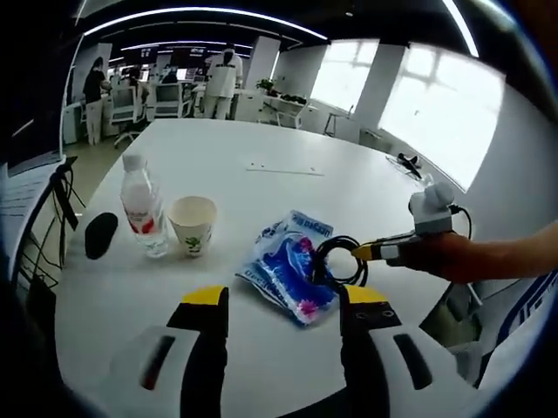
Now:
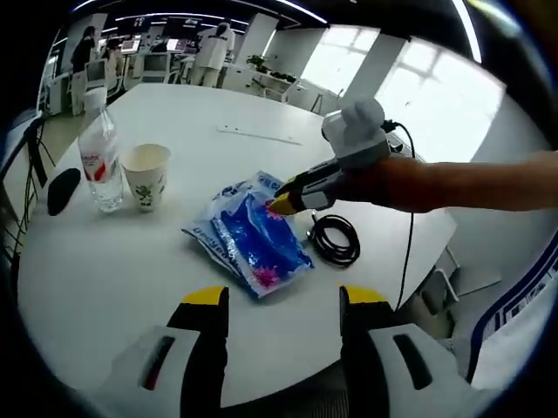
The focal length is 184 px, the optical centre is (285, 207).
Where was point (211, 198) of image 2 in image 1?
[254, 242]
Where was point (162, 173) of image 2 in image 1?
[210, 224]
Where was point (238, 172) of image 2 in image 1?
[272, 212]
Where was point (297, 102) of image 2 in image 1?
[311, 123]
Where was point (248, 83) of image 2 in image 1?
[260, 107]
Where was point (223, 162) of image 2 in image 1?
[257, 203]
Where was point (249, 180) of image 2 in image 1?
[285, 220]
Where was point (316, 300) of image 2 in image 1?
hidden
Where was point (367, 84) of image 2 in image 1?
[375, 97]
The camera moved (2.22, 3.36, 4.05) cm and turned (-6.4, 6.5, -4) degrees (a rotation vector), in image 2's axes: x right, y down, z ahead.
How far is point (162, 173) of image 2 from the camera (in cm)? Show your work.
Match in image 1: (210, 224)
Lens distortion: too large to triangulate
Depth ≈ 19.5 cm
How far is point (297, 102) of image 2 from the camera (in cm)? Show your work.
Match in image 1: (311, 123)
Lens distortion: too large to triangulate
Depth ≈ 312.5 cm
